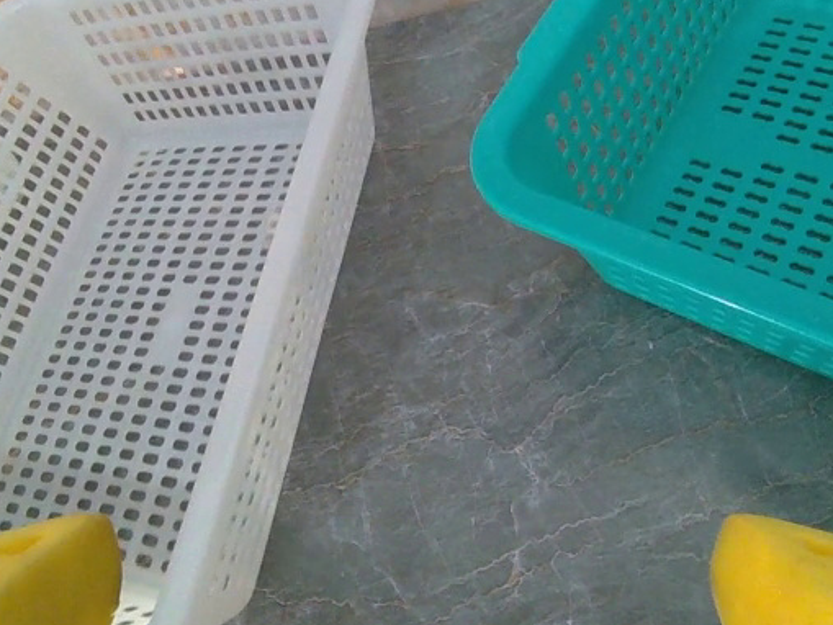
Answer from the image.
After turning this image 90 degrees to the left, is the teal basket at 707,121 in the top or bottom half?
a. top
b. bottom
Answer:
a.
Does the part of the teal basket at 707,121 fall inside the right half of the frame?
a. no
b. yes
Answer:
b.
